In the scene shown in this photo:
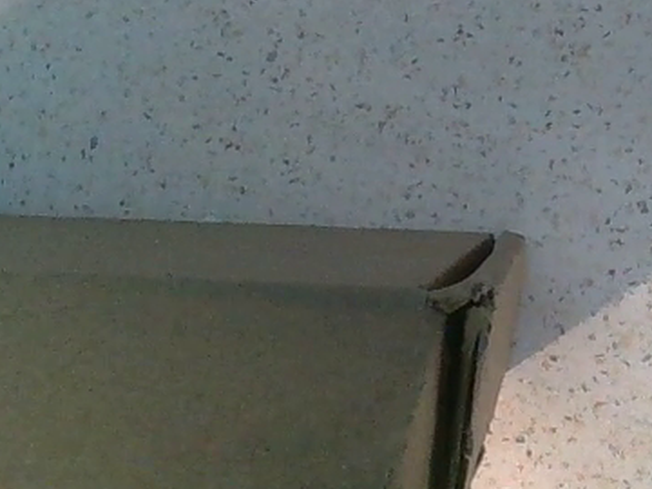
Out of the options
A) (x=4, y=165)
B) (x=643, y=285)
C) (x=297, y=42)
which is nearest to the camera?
(x=643, y=285)

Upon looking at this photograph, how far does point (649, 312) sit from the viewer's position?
237mm

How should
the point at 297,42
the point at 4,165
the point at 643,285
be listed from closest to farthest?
the point at 643,285 → the point at 297,42 → the point at 4,165

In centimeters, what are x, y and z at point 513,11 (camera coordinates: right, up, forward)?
(7.0, 8.6, 26.2)

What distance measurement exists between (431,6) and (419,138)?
0.051 m

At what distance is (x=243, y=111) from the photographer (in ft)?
0.961

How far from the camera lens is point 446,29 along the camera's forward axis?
0.884 feet

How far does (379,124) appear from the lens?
27.5cm

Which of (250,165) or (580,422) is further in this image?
(250,165)

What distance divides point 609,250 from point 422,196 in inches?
2.79

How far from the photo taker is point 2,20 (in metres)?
0.334

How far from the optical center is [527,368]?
0.248m

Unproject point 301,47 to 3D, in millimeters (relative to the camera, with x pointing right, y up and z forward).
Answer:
(-9, 77, 288)

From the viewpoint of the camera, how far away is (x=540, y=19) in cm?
25.9

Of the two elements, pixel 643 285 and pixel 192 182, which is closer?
pixel 643 285

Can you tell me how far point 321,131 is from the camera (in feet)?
0.924

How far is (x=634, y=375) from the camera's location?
0.775ft

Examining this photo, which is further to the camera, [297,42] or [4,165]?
[4,165]

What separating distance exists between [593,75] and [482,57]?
0.041m

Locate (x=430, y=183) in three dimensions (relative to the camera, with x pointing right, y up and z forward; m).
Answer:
(0.040, 0.023, 0.266)

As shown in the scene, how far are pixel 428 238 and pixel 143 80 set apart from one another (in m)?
0.144

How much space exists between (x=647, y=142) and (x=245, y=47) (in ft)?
0.526

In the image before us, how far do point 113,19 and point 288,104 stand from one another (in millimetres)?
90
